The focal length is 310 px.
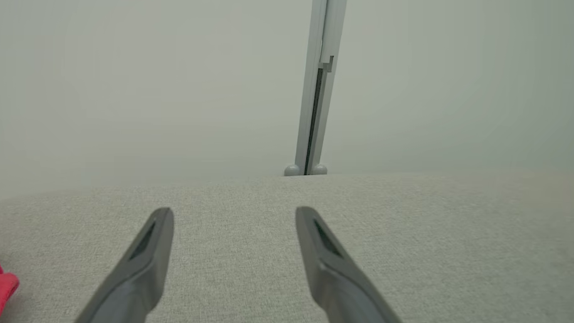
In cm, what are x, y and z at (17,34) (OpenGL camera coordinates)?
(-52.5, 25.6, -54.9)

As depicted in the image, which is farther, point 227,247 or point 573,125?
point 573,125

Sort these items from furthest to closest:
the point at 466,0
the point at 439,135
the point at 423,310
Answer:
1. the point at 439,135
2. the point at 466,0
3. the point at 423,310

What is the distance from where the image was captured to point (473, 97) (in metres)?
0.85

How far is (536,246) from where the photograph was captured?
336 millimetres

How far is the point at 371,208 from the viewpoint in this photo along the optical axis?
0.38 meters

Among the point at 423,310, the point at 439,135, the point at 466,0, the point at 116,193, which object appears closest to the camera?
the point at 423,310

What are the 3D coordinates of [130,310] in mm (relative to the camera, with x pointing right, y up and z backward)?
(-35, -34, -63)

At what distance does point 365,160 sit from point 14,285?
2.598 ft

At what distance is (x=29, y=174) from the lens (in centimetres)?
65.3

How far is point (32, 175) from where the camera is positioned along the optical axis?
656 millimetres

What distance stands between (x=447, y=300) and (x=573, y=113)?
3.210 ft

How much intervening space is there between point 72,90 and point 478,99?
0.97 m

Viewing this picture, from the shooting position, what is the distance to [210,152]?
746 millimetres

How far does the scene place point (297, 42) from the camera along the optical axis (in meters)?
0.70

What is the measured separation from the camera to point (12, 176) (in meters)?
0.64

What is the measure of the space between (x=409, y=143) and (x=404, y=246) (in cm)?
60.2

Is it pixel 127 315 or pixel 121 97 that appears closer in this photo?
pixel 127 315

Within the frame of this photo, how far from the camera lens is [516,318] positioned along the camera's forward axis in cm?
24.5

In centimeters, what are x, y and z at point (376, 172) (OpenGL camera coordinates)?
(24.0, -3.2, -88.3)

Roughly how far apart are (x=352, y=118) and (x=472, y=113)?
320 millimetres

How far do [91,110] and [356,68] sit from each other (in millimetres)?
603

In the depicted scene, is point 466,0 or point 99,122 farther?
point 466,0
